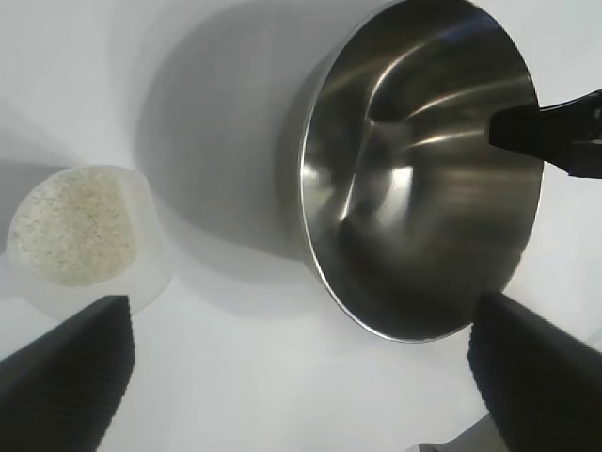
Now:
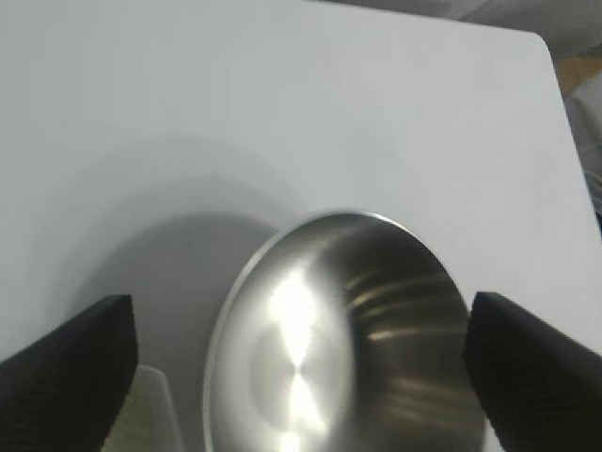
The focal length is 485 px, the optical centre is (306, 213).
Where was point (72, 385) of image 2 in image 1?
on the gripper
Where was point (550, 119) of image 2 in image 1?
out of view
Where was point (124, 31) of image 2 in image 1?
out of view
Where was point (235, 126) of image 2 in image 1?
out of view
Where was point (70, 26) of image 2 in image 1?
out of view
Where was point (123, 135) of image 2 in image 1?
out of view
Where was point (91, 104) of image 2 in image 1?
out of view
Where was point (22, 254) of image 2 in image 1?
out of view
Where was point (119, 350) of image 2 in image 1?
on the gripper
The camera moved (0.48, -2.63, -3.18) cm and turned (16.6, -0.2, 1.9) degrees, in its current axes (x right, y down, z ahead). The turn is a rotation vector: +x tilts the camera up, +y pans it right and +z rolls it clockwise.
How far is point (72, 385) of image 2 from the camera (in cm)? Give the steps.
Match in image 1: it moves with the camera, so can't triangulate
Depth: about 9.3 cm
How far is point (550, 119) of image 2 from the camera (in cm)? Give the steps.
Match in image 1: out of view, so can't triangulate
Depth: about 68.4 cm
